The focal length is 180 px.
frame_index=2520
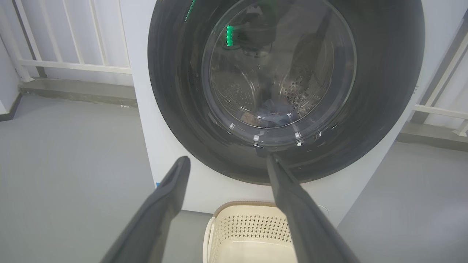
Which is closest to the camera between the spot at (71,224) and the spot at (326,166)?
spot at (326,166)
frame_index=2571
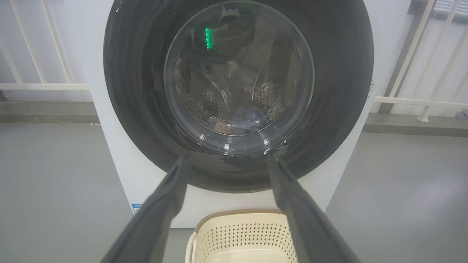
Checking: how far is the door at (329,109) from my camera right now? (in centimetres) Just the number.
36.1
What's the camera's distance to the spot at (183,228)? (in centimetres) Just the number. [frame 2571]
57.8
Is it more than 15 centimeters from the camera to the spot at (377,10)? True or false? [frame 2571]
True
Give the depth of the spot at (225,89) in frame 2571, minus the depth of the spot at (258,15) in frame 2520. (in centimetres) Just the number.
7.3
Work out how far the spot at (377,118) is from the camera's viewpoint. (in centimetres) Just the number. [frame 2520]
34.3
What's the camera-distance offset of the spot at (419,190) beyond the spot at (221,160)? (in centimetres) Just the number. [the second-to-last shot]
39.7
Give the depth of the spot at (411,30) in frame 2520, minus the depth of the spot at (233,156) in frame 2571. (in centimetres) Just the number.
-16.4
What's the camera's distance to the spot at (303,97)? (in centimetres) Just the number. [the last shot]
37.4
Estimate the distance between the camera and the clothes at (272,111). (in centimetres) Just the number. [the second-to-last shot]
41.4
